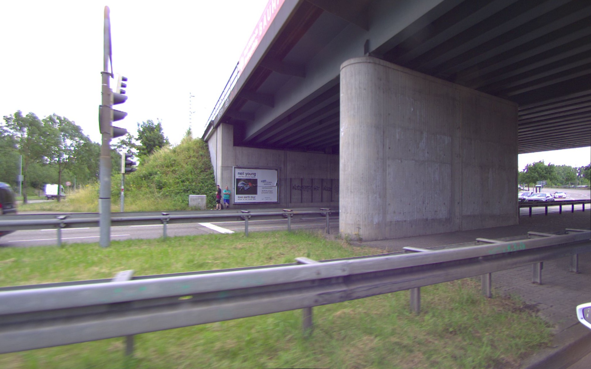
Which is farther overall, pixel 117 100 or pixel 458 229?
pixel 458 229

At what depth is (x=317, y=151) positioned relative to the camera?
87.5 ft

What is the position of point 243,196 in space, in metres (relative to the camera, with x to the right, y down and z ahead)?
(-4.07, 0.71, 23.00)

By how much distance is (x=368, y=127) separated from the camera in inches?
316

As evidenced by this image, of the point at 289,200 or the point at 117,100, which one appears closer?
the point at 117,100

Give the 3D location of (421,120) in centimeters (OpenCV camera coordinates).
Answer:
(375, -194, 916)

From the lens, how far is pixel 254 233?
825 centimetres

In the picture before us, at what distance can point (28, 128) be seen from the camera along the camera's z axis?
90.6 ft

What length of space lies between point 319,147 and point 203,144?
11.4 metres

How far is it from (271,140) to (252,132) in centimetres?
304

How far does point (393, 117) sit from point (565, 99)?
10.1m

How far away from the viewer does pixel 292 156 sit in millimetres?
25349

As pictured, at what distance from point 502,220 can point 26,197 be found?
50.8ft

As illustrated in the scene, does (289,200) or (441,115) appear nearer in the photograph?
(441,115)

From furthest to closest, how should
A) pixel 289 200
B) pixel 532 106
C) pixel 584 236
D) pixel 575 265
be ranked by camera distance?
pixel 289 200
pixel 532 106
pixel 575 265
pixel 584 236

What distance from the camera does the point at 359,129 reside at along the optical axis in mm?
8019

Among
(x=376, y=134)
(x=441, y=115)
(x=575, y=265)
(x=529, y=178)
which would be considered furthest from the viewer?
(x=529, y=178)

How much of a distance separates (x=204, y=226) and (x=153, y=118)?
139 ft

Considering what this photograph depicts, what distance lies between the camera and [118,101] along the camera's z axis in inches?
274

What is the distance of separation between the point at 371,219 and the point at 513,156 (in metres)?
7.99

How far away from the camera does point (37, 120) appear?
2626 cm

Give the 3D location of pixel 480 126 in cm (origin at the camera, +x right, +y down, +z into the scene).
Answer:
(654, -209, 1089)

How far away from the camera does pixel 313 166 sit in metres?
26.5
